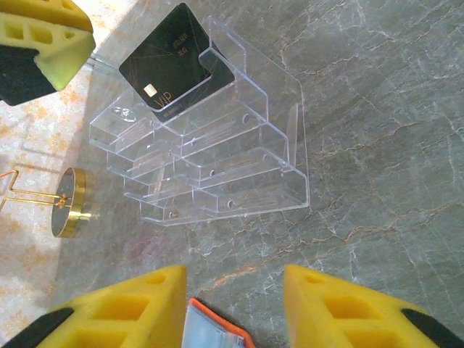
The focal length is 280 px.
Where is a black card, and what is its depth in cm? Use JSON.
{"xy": [170, 61], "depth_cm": 19.5}
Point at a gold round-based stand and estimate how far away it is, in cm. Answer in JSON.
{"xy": [69, 203], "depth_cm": 57.7}
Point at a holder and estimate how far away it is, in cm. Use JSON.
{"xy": [239, 154], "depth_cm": 25.3}
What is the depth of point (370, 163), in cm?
18.0
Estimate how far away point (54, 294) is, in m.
0.59
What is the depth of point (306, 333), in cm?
6.8
